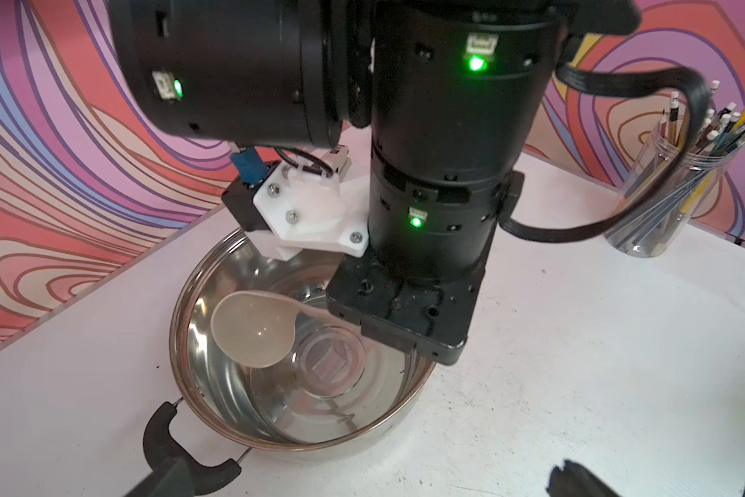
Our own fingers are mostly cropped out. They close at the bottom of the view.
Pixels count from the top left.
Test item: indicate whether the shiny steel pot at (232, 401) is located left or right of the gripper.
Left
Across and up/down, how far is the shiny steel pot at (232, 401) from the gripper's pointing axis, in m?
0.136 meters left, 0.184 meters down
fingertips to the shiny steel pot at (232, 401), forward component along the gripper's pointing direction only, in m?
About 0.213 meters
